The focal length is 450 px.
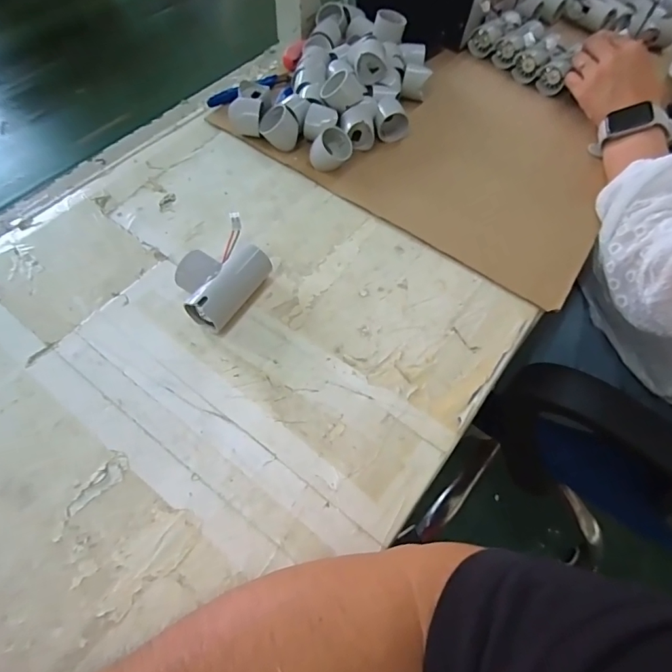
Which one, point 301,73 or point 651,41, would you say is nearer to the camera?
point 301,73

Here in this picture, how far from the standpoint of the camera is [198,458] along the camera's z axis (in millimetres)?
323

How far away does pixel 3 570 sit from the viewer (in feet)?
0.925

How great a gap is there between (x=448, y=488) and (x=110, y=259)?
81.0 centimetres

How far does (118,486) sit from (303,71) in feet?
1.487

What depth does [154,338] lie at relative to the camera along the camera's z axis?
36.4 cm

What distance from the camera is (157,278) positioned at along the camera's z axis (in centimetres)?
39.3

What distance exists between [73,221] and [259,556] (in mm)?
338

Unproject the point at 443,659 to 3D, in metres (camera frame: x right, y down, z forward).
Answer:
(0.048, 0.144, 0.201)

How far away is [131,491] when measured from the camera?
1.006ft

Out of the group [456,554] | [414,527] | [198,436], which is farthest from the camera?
[414,527]

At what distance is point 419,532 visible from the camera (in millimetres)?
953

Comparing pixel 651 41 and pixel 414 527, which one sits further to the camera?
pixel 414 527

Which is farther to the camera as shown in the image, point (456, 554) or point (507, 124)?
point (507, 124)

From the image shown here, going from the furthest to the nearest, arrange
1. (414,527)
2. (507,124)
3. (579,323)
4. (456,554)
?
(414,527) > (579,323) > (507,124) > (456,554)

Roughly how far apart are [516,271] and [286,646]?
35.2cm

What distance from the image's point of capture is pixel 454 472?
963mm

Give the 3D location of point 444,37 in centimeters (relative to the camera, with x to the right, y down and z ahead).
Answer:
(14.1, -39.0, 59.0)

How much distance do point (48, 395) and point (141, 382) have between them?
0.218 ft

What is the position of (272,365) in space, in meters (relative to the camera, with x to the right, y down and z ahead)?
(-0.051, 0.023, 0.361)

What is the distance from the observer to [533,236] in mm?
439

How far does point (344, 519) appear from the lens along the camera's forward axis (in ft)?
1.018
